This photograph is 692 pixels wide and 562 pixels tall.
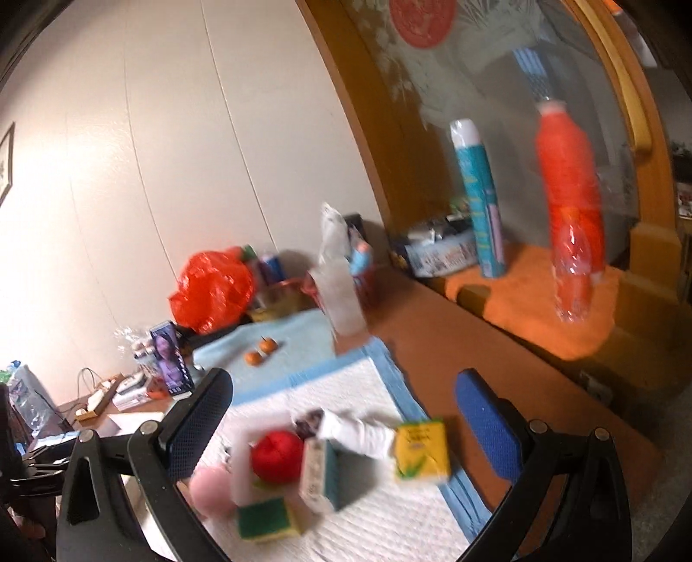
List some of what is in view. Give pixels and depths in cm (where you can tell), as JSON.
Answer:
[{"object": "green-and-yellow sponge", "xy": [266, 519]}, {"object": "pink ball", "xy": [210, 491], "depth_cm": 21.5}, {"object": "yellow carton", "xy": [422, 452], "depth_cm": 21.9}, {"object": "red ball", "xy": [277, 456], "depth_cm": 24.4}, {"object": "teal-edged carton", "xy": [320, 474], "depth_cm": 20.9}]

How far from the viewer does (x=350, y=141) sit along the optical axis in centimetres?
83.2

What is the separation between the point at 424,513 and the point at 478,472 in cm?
6.7

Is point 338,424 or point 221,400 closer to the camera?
point 221,400

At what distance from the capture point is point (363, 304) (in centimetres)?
60.7

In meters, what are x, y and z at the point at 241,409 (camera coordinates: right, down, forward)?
(-0.177, 0.205, 0.410)

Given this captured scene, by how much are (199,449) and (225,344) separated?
0.639 meters

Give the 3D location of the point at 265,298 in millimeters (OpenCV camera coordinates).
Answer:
(-229, 20, 760)

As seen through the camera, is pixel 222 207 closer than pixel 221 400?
No

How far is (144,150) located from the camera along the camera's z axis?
2.181ft

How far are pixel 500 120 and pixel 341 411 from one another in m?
0.643

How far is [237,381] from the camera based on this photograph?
19.75 inches

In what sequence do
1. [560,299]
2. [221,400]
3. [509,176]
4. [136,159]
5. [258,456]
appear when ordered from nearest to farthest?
[221,400] → [258,456] → [560,299] → [509,176] → [136,159]

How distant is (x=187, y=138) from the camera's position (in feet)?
2.299

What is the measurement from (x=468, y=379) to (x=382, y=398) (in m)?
0.277

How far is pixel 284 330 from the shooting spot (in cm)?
64.9

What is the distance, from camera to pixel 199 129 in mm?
702

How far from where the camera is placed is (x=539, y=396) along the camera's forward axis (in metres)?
0.240
